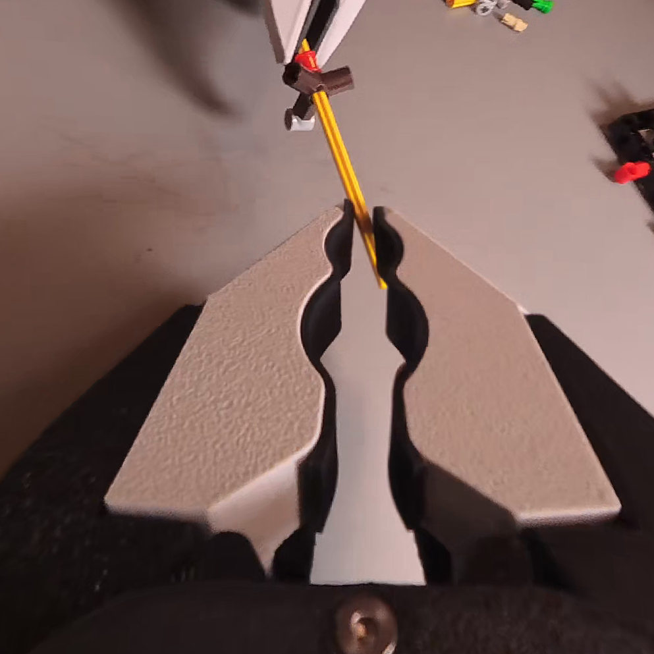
(1) What's the range from the camera to the axle @ (338, 159)?
Solution: Roughly 14.7 centimetres.
(2) depth check: the connector @ (318, 81) beyond pixel (123, 465)?
Solution: Yes
(3) What is the true 3D distance from the axle @ (338, 159) to the connector @ (318, 81)?
Solution: About 2.6 centimetres, straight-line.
(4) Distance of pixel (642, 113) from the lens?
Solution: Around 24.1 centimetres.
(5) depth from camera for pixel (516, 106)
Solution: It's roughly 23.4 centimetres from the lens.
(6) Tell me how far into the scene pixel (202, 143) sits, measured from the camera.
Solution: That's 18.8 centimetres.
